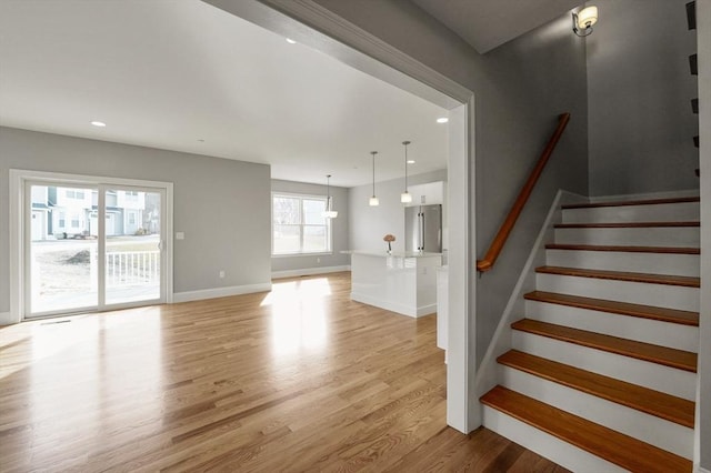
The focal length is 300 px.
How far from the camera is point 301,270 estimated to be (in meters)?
8.72

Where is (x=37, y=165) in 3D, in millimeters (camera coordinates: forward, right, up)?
(4273, -4585, 1016)

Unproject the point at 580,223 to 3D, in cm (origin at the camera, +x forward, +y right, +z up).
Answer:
(287, 217, 12)

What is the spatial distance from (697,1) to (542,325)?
6.22 feet

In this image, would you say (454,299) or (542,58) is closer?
(454,299)

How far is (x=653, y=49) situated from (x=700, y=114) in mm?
3311

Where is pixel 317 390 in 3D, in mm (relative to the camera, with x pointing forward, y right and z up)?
(2420, -313, -1255)

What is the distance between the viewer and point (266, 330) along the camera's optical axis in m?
3.90

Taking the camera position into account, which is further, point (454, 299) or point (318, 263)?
point (318, 263)

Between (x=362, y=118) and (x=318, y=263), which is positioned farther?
(x=318, y=263)

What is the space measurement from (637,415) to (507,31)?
7.38 ft

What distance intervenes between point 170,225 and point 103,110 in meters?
2.22

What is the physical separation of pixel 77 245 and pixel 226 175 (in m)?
2.57

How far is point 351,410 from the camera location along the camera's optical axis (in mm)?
2152

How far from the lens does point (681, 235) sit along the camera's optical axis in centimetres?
225

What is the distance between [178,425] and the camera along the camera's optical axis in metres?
1.98

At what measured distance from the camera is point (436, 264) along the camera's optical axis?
4676 millimetres

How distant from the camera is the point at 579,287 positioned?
228 centimetres

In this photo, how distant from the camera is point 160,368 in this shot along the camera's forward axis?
9.23ft

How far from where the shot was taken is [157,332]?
3.79 metres

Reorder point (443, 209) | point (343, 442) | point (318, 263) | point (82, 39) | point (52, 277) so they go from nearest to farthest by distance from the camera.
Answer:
point (343, 442) → point (82, 39) → point (52, 277) → point (443, 209) → point (318, 263)

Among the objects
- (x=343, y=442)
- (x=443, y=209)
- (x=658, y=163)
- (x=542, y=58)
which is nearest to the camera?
(x=343, y=442)

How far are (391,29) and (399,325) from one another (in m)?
3.43
